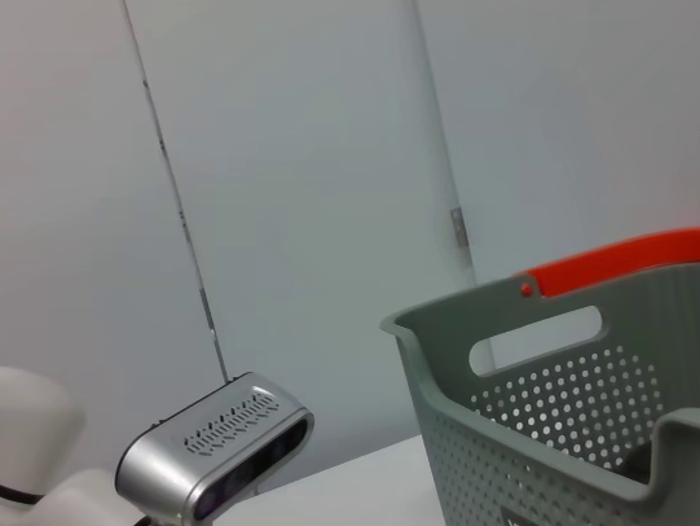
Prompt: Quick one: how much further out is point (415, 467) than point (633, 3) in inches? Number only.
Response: 6.8

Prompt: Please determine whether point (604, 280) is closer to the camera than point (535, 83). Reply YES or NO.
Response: YES

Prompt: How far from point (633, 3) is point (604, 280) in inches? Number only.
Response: 8.3

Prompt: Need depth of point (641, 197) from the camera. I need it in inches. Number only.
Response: 25.1

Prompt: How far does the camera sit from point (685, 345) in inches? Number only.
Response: 22.9

